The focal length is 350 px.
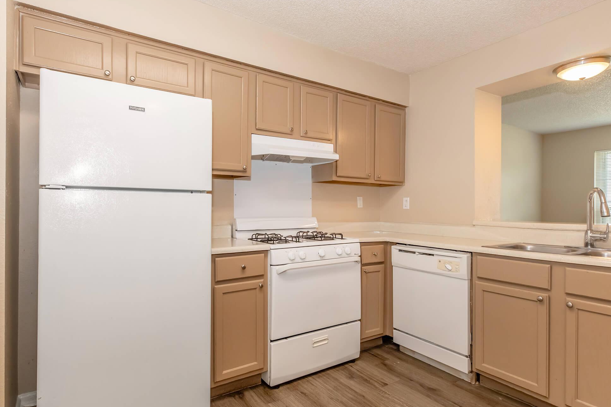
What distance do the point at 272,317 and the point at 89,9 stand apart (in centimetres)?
209

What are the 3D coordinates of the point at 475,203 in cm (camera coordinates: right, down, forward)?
(143, 1, 294)

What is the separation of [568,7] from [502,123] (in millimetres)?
3607

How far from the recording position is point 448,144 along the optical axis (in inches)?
124

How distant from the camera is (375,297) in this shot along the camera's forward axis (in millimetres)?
2862

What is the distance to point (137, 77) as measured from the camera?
207cm

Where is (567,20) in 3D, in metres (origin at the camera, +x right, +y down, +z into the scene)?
(1.77, -1.24, 2.40)

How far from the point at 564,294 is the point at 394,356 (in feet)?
4.30

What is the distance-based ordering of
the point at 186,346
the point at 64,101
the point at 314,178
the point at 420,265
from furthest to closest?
the point at 314,178
the point at 420,265
the point at 186,346
the point at 64,101

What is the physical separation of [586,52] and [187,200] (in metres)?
2.68

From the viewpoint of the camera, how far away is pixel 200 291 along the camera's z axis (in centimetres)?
184

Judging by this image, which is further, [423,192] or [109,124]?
[423,192]

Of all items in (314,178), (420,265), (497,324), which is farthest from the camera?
(314,178)

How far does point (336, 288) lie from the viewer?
2524 millimetres

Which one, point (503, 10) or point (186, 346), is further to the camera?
point (503, 10)

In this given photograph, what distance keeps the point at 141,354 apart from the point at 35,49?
166 centimetres

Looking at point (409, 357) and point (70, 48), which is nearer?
point (70, 48)

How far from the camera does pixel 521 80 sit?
2.78 metres

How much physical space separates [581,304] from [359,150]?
1.92 m

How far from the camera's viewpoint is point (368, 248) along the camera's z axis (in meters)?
2.82

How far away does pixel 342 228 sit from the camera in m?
3.42

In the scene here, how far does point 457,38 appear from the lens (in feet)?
9.01

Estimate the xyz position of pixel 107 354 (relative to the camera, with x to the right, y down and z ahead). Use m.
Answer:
(-0.92, 0.71, 1.58)
